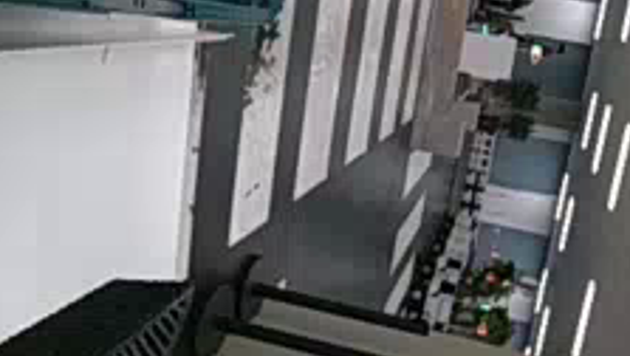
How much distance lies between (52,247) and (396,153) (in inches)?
219.81

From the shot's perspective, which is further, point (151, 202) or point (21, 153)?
point (151, 202)

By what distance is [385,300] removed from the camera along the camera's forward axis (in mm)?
7343

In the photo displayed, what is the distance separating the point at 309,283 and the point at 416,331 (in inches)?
52.42

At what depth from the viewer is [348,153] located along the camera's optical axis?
4304 mm

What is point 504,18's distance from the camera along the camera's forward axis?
9.573 m

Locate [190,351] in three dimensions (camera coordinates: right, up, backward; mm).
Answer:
(-482, -692, -2621)

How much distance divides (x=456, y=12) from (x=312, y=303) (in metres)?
5.139

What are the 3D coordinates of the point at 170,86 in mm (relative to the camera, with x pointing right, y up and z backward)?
(-140, 93, -634)

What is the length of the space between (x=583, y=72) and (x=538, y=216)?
3.331 meters

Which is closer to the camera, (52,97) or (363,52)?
(52,97)

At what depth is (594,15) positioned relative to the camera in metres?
11.996

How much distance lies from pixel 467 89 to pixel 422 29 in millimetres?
3633

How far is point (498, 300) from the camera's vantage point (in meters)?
10.519

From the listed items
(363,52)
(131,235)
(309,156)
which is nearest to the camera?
(131,235)

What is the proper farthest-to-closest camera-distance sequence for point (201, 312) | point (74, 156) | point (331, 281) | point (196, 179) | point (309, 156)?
point (331, 281), point (309, 156), point (201, 312), point (196, 179), point (74, 156)

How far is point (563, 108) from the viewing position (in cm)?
1260.6

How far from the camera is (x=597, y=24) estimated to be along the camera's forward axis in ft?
39.282

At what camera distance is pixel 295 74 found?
9.907 ft

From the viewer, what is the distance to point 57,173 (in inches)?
20.45

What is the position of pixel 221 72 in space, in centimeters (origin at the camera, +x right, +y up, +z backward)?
(-33.7, 39.8, -233.3)

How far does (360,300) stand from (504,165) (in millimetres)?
8612

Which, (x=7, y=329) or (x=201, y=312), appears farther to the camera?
(x=201, y=312)
